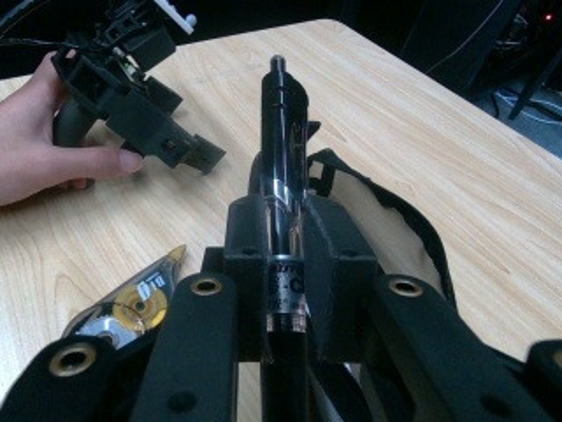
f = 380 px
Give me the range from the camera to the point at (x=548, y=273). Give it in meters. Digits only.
0.315
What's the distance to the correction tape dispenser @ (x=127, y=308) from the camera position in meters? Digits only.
0.215
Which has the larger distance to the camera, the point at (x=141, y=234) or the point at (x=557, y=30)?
point at (x=557, y=30)
